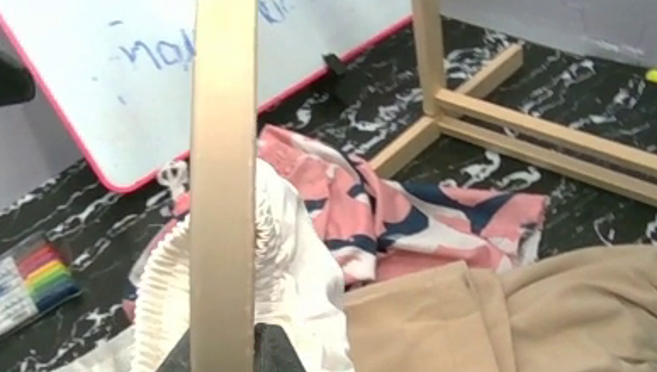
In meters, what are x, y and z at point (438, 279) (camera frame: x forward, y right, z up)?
(0.535, 0.078, -0.068)

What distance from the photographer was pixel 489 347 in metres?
0.49

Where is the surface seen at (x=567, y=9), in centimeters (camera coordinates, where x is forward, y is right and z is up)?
(82.7, 25.4, 18.7)

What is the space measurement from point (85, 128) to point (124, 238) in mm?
125

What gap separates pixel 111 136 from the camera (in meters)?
0.76

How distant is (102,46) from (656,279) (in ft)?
1.85

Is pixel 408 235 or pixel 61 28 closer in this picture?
pixel 408 235

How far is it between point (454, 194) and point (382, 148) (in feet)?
0.43

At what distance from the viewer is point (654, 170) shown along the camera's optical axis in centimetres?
60.1

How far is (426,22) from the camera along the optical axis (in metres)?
0.68

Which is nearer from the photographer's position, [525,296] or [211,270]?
[211,270]

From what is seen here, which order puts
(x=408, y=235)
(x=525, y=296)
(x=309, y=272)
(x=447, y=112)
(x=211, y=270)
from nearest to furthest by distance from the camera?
1. (x=211, y=270)
2. (x=309, y=272)
3. (x=525, y=296)
4. (x=408, y=235)
5. (x=447, y=112)

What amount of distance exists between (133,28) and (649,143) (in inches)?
20.37

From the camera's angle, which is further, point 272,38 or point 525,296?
point 272,38

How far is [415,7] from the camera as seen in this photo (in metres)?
0.67

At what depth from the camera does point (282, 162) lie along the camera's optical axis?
65.0cm

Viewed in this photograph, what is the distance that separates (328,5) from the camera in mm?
832

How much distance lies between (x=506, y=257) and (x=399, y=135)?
0.22 m

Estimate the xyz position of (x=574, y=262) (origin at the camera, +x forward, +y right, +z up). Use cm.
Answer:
(54.5, 17.7, -5.6)

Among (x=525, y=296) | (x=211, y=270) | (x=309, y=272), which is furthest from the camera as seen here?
(x=525, y=296)

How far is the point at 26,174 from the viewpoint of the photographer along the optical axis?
2.836 feet

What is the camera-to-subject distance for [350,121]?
806 mm

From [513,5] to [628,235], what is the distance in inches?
14.41
